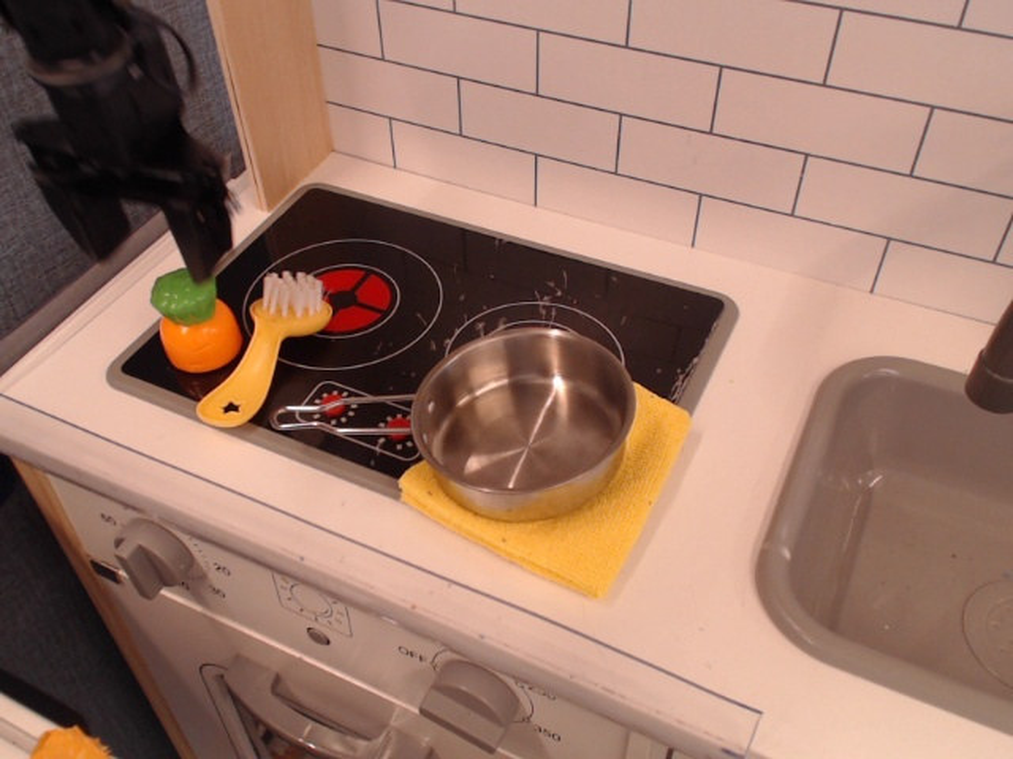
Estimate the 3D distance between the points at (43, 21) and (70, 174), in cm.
8.7
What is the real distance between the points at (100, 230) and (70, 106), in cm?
8.1
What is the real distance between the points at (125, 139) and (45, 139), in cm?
4.8
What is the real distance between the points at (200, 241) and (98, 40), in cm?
9.0
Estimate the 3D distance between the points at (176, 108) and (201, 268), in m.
0.070
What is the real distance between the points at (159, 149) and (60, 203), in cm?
6.0
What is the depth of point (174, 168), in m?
0.399
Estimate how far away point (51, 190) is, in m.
0.426
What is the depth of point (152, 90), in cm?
40.4
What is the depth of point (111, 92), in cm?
38.1
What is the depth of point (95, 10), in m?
0.362
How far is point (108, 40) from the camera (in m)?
0.373
